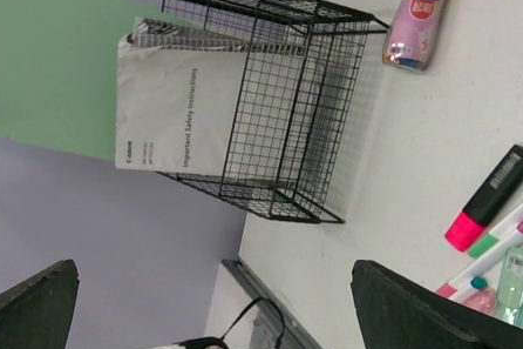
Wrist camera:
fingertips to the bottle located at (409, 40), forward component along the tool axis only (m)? about 0.350 m
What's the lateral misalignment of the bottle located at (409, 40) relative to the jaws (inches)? 7.9 in right
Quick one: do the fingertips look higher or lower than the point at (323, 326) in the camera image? higher
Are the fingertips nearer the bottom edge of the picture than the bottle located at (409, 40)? yes
